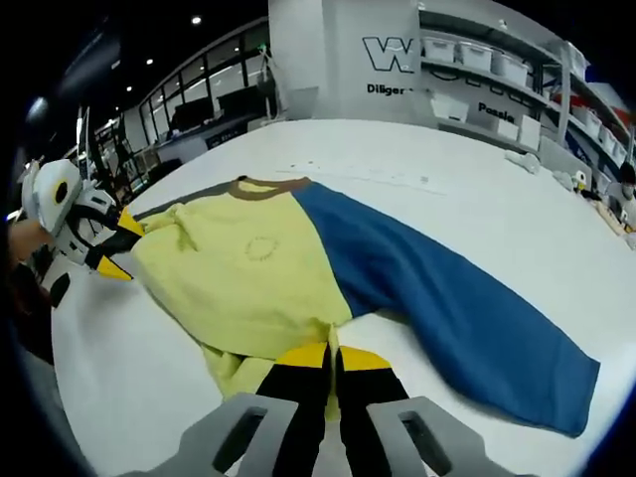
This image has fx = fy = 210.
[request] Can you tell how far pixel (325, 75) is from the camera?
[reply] 165.3 cm
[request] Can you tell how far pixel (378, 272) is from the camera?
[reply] 15.9 cm
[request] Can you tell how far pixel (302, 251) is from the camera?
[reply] 18.8 cm
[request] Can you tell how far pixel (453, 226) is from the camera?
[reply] 21.0 cm
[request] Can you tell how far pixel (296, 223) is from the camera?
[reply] 21.9 cm
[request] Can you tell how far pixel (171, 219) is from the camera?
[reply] 20.1 cm
